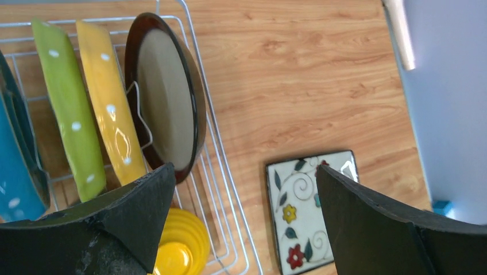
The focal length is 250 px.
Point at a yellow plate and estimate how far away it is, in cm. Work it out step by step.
Pixel: (100, 67)
Edge pixels: (92, 105), (125, 96)
Size in pixels = sqrt((125 - 92)^2 + (105 - 96)^2) = 34 px
Actual size: about 2.7 cm
Depth = focal length * actual size / size in pixels = 250 * 2.7 / 34 = 19.9 cm
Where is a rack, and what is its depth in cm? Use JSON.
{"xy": [205, 195], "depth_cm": 42.2}
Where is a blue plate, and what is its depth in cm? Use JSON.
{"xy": [24, 191], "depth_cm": 20.1}
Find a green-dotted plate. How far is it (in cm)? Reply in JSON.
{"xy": [63, 78], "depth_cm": 19.2}
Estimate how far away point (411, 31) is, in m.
0.670
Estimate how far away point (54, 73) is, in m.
0.189
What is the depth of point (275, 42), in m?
0.505
